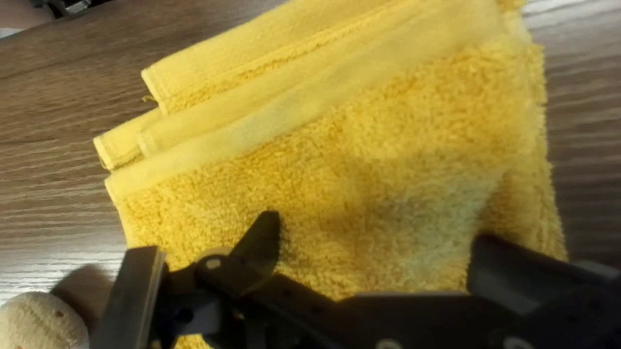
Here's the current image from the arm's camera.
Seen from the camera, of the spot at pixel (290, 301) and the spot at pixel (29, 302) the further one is the spot at pixel (29, 302).
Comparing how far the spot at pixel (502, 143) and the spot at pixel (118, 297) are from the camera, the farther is the spot at pixel (502, 143).
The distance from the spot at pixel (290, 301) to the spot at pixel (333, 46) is 93 mm.
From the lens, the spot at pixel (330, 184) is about 138 mm away.
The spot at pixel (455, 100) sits 120 mm from the camera.
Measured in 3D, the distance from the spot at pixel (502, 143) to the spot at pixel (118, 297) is 125 mm.
